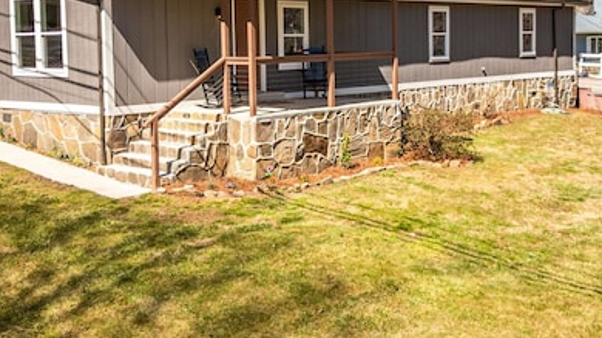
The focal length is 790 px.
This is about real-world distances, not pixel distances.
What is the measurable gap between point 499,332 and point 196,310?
2800 mm

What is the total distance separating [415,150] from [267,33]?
11.8ft

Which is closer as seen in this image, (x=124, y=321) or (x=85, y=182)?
(x=124, y=321)

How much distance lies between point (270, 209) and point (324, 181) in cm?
186

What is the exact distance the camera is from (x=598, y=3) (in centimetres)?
3614

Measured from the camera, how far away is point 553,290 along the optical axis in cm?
808

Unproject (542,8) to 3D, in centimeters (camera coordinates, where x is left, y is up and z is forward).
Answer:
(-677, 450, 2163)

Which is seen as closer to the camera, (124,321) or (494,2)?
(124,321)

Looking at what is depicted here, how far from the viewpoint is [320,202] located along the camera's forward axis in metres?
11.2

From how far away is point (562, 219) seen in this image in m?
10.9

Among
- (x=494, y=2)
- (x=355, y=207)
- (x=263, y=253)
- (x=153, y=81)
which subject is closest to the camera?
(x=263, y=253)

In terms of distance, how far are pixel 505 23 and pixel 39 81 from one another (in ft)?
40.4

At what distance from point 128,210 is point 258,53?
5.32 metres

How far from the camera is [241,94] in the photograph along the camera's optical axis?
14577 mm

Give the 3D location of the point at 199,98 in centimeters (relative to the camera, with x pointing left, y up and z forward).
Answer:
(178, 125, 1392)

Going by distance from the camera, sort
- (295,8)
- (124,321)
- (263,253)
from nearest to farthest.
(124,321)
(263,253)
(295,8)

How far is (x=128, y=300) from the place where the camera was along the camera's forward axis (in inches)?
303

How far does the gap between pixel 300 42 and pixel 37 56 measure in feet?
16.3

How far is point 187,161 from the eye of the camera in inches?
461

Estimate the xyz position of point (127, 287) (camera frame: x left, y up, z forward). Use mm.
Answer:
(1726, -1183, 7944)

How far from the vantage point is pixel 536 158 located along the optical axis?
15.1 meters

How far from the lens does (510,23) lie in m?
20.7

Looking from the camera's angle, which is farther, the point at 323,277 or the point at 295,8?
the point at 295,8
